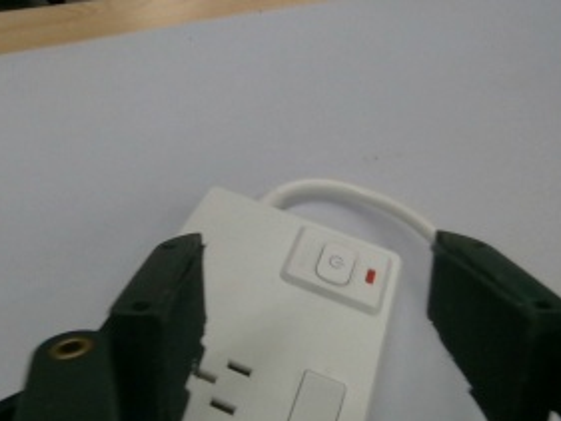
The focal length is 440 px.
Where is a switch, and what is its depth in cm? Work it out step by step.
Location: (338, 260)
Opposite edges: (319, 258), (351, 269)
Apparent size = √((351 − 319)² + (269 − 258)²) = 34 px
True size ≈ 1.3 cm
Distance = focal length × true size / apparent size = 440 × 1.3 / 34 = 16.8 cm
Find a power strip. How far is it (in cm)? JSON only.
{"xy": [298, 282], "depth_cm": 15.8}
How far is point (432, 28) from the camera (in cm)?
35.9
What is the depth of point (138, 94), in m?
0.254
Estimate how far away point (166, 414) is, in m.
0.074
